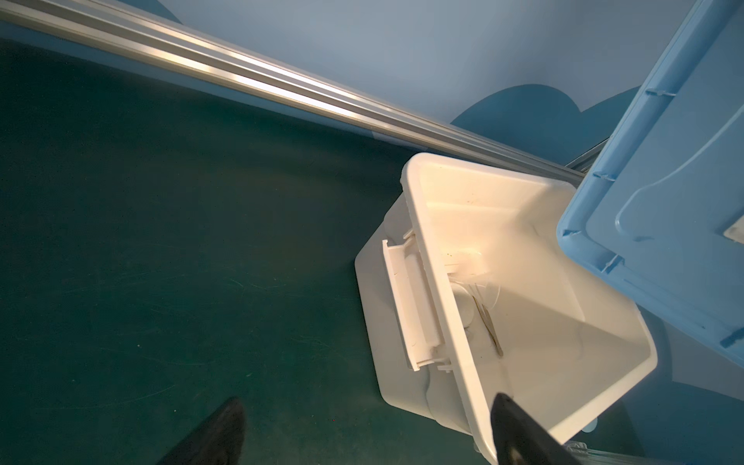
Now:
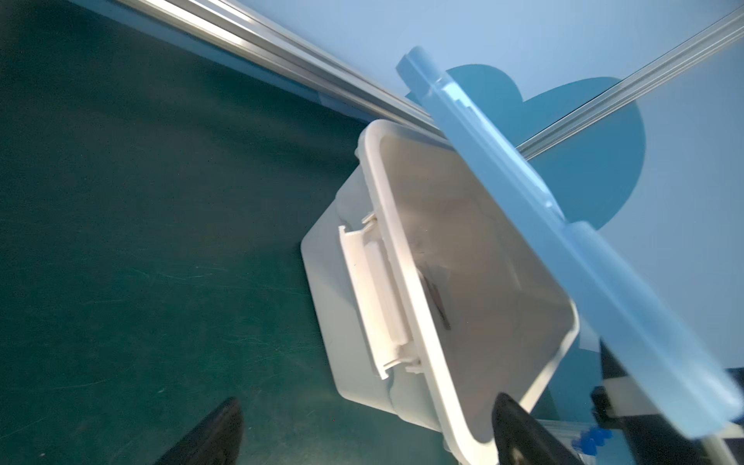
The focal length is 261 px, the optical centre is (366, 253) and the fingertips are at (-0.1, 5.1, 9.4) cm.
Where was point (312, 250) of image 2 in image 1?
[365, 266]
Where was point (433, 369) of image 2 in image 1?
[463, 366]
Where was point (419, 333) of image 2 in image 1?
[449, 335]
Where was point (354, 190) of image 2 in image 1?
[398, 211]
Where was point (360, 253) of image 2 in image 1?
[401, 264]
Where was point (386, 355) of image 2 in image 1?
[421, 354]
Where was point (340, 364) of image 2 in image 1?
[383, 371]
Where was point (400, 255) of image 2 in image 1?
[433, 265]
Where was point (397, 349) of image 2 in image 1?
[431, 350]
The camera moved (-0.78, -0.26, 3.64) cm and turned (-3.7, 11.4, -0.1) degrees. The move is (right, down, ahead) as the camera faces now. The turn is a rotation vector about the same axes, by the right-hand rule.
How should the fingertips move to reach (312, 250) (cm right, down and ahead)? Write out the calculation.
Same point in image 1: (365, 266)
Lens distortion: small
Corrected for the turn = (365, 266) rotated by (3.7, -11.4, 0.1) degrees = (312, 249)
Parallax in y = 249 - 250 = -1 px, too small to triangulate
Depth by eye ≈ 28.1 cm
Right of the camera = (x - centre x) · depth / focal length = (312 - 366) · 28.1 / 261 = -5.8 cm
Down from the camera = (y - centre y) · depth / focal length = (250 - 253) · 28.1 / 261 = -0.3 cm
Offset = (right, down, depth) - fingertips = (-5.8, -0.3, 28.1) - (-0.1, 5.1, 9.4) = (-5.7, -5.4, 18.7) cm
Is that point where the fingertips would close? no
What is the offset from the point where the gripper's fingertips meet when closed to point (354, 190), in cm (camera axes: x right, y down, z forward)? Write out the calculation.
Same point in image 1: (398, 211)
Lens distortion: small
Corrected for the turn = (398, 211) rotated by (3.7, -11.4, 0.1) degrees = (346, 194)
Parallax in x = 346 - 354 = -8 px, too small to triangulate
Depth by eye ≈ 21.3 cm
Right of the camera ≈ -1.0 cm
Down from the camera ≈ -4.8 cm
Offset = (right, down, depth) - fingertips = (-1.0, -4.8, 21.3) - (-0.1, 5.1, 9.4) = (-0.9, -9.9, 11.9) cm
Is that point where the fingertips would close? no
